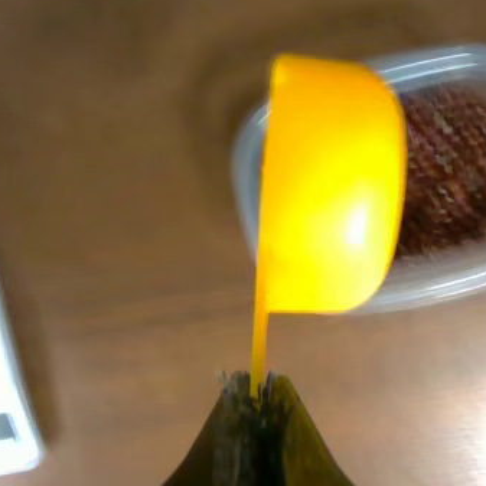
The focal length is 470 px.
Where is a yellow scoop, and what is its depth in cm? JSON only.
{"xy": [335, 147], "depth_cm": 9.5}
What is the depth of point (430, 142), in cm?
26.8
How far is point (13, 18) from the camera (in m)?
0.330
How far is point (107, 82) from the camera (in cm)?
32.6
